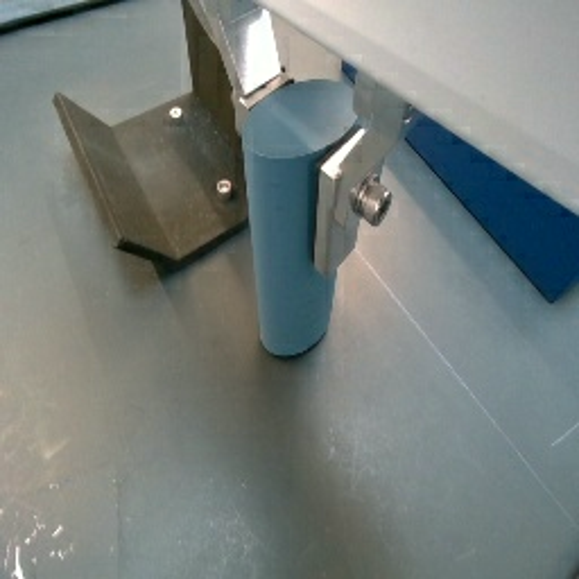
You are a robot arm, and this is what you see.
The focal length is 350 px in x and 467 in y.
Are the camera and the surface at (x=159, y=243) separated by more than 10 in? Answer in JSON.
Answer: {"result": false}
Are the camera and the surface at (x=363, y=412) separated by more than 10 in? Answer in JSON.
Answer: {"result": false}
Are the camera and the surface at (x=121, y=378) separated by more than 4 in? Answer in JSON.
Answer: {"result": true}
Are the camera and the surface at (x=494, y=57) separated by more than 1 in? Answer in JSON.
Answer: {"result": true}
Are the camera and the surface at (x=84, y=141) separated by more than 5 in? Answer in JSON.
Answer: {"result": true}
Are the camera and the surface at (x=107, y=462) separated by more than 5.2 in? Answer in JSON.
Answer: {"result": true}
